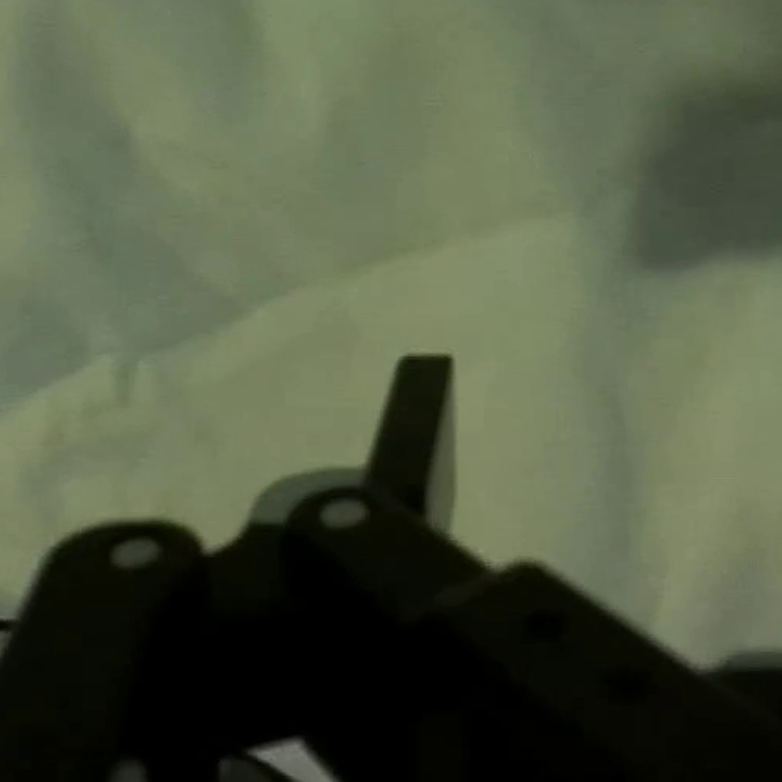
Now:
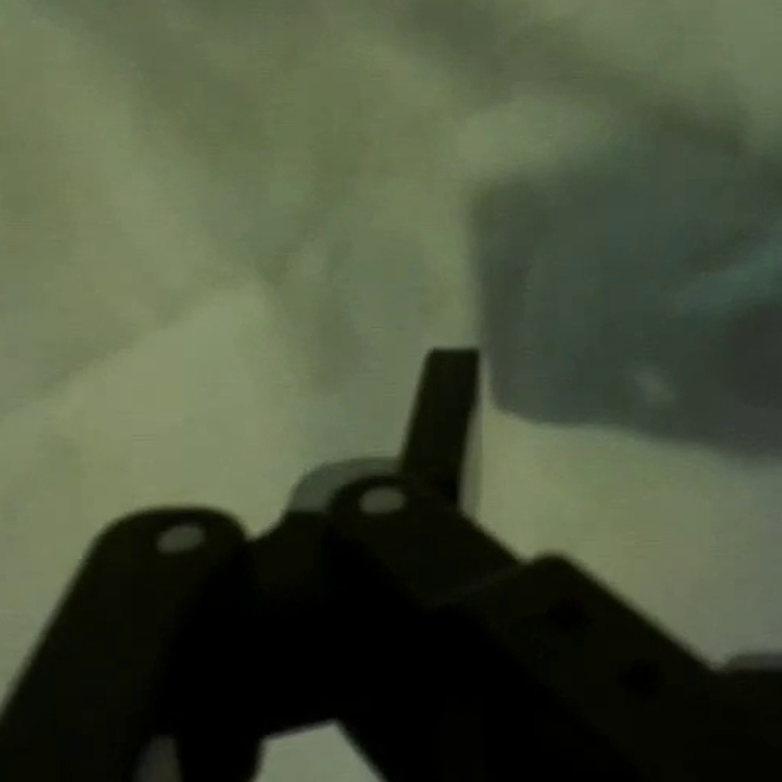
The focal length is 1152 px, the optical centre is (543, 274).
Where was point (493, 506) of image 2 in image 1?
[706, 424]
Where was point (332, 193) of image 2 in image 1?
[648, 156]
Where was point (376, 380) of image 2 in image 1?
[638, 308]
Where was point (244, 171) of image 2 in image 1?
[582, 127]
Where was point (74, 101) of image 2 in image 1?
[463, 49]
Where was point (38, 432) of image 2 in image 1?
[332, 305]
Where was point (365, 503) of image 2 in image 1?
on the gripper
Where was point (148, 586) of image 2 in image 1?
on the gripper
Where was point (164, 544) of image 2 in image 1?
on the gripper
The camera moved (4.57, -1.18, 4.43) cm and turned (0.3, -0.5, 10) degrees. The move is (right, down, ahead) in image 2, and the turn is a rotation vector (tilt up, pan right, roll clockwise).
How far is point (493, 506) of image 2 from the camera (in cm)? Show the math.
In image 1: (706, 424)
Lens distortion: small
With the camera's turn undone = (706, 424) rotated by (-0.3, 0.5, -10) degrees = (740, 399)
Parallax in x = 740 − 493 = 247 px
Pixels from centre = 740 − 543 = 197 px
Depth = (focal length × move right − pixels from centre × move ahead) / parallax = (1152 × 4.57 − 197 × 4.43) / 247 = (5264.64 − 872.71) / 247 = 4391.93 / 247 = 17.8 cm
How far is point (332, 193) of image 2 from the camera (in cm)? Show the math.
In image 1: (648, 156)
Lens distortion: small
With the camera's turn undone = (648, 156) rotated by (-0.3, 0.5, -10) degrees = (636, 145)
Parallax in x = 636 − 332 = 304 px
Pixels from centre = 636 − 543 = 93 px
Depth = (focal length × move right − pixels from centre × move ahead) / parallax = (1152 × 4.57 − 93 × 4.43) / 304 = (5264.64 − 411.99) / 304 = 4852.65 / 304 = 16.0 cm
